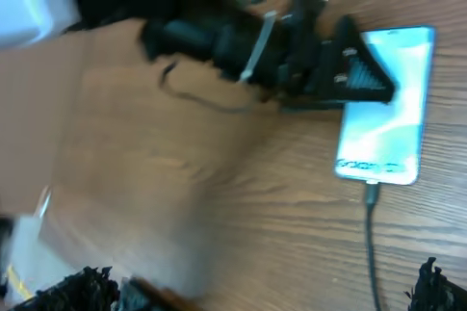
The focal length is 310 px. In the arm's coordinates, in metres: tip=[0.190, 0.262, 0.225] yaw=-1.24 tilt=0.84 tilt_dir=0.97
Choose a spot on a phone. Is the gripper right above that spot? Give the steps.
Phone: pixel (388, 106)
Where the gripper would land: (407, 256)
Gap right in the picture ≈ -0.003 m
Gap up in the picture ≈ 0.145 m
Picture right, in the arm's axes = (cos(yaw), sin(yaw)) = (cos(-1.24), sin(-1.24)) = (0.325, -0.946)
Picture up, in the arm's axes = (-sin(yaw), cos(yaw)) = (0.946, 0.325)
Move = gap right × picture right + gap up × picture up = -0.003 × (0.325, -0.946) + 0.145 × (0.946, 0.325) = (0.136, 0.050) m
Goal = tip + move = (0.190, 0.262) + (0.136, 0.050) = (0.326, 0.312) m
Length of the move = √(0.136² + 0.050²) = 0.145 m
Lined up (within 0.02 m)? 0.145 ≥ 0.02, so no
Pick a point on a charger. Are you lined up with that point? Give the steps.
Charger: pixel (373, 255)
Where the gripper would land: (407, 256)
Gap right in the picture ≈ -0.031 m
Gap up in the picture ≈ 0.000 m
Picture right, in the arm's axes = (cos(yaw), sin(yaw)) = (cos(-1.24), sin(-1.24)) = (0.325, -0.946)
Picture up, in the arm's axes = (-sin(yaw), cos(yaw)) = (0.946, 0.325)
Move = gap right × picture right + gap up × picture up = -0.031 × (0.325, -0.946) + 0.000 × (0.946, 0.325) = (-0.010, 0.029) m
Goal = tip + move = (0.190, 0.262) + (-0.010, 0.029) = (0.180, 0.291) m
Length of the move = √((-0.010)² + 0.029²) = 0.031 m
Lined up (within 0.02 m)? 0.031 ≥ 0.02, so no
